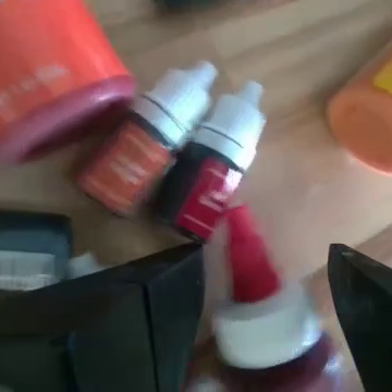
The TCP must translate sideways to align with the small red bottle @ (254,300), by 0.006 m to the left.
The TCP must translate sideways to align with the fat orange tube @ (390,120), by 0.031 m to the right.
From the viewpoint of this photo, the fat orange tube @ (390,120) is 0.097 m away.
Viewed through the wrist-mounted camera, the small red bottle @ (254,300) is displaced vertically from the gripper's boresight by 0.002 m down.
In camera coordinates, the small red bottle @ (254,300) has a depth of 0.092 m.
